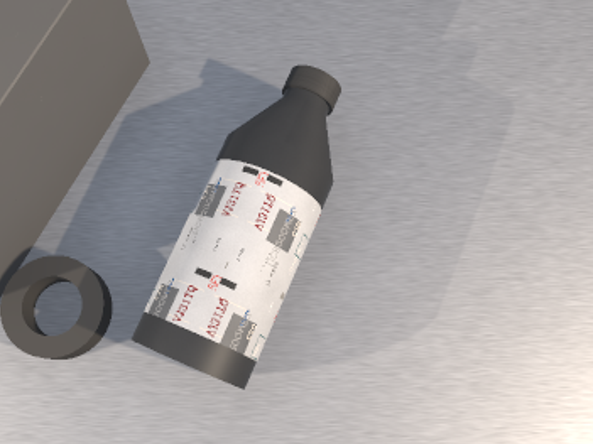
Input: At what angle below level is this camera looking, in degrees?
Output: approx. 75°
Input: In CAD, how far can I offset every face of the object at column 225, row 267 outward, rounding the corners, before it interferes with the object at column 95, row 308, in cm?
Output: approx. 2.4 cm
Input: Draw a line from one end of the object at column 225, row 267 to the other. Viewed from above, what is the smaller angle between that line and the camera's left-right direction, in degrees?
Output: approx. 67°
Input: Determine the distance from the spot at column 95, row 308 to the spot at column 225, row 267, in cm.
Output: approx. 8.5 cm
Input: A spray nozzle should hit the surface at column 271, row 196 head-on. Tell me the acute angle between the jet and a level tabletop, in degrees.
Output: approx. 76°
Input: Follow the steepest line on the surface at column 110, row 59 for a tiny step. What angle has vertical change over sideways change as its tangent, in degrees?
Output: approx. 90°
